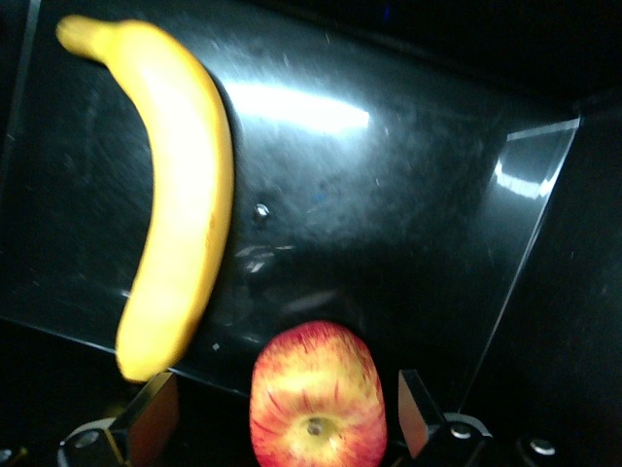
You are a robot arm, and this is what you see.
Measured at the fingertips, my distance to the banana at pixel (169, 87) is 14.5cm.
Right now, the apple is 1.2cm from the gripper tips.
